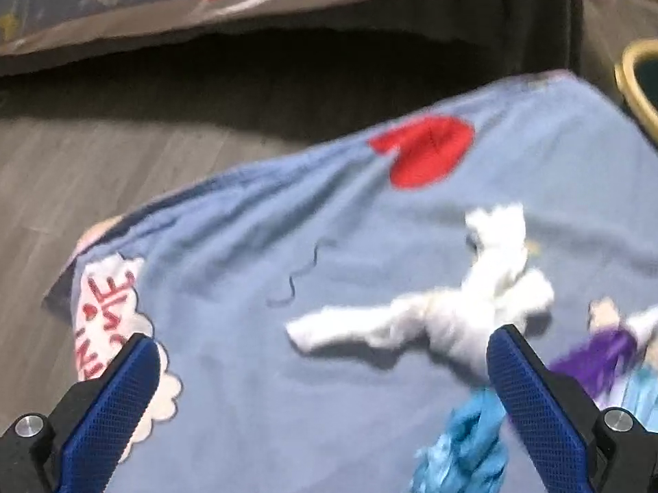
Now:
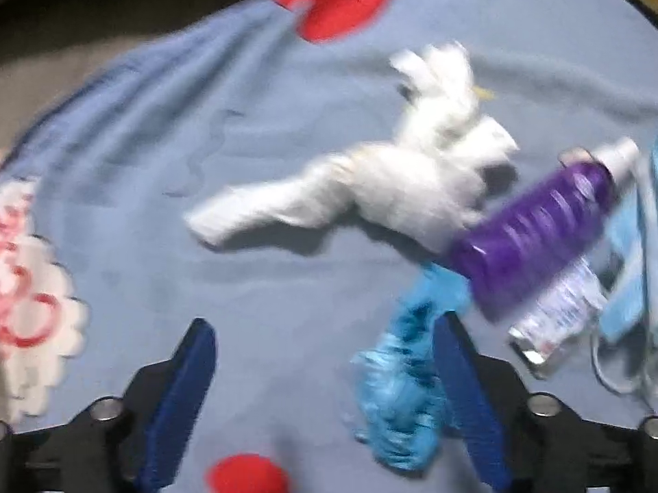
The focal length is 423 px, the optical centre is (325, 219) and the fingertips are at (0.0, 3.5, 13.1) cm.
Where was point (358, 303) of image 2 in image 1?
[419, 412]
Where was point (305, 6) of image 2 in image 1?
[395, 153]
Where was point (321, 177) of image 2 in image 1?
[400, 310]
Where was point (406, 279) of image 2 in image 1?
[460, 397]
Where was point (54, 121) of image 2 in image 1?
[161, 212]
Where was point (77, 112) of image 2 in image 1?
[185, 211]
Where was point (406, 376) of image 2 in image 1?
[452, 467]
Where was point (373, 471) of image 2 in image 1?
out of view
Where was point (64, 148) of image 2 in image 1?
[174, 243]
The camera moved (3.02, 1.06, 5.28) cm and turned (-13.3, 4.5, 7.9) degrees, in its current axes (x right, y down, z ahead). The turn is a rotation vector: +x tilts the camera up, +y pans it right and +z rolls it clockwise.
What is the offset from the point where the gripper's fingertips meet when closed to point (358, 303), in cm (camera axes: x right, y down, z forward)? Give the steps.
Same point in image 1: (419, 412)
Lens distortion: too large to triangulate
Depth ≈ 19.2 cm
Right of the camera = (x − centre x) × depth ÷ focal length = (358 − 325) × 19.2 ÷ 423 = 1.5 cm
Down from the camera = (y − centre y) × depth ÷ focal length = (303 − 219) × 19.2 ÷ 423 = 3.8 cm
From the fingertips = (right, down, depth) − fingertips = (1.5, 3.8, 19.2) − (0.0, 3.5, 13.1) = (1.5, 0.3, 6.1) cm
Would closing now pinch that exact spot? no
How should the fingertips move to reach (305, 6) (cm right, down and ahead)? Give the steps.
Same point in image 1: (395, 153)
Lens distortion: too large to triangulate
Depth ≈ 24.9 cm
Right of the camera ≈ -1.3 cm
Down from the camera ≈ -13.8 cm
From the fingertips = (right, down, depth) − fingertips = (-1.3, -13.8, 24.9) − (0.0, 3.5, 13.1) = (-1.3, -17.3, 11.8) cm
Would closing now pinch that exact spot? no
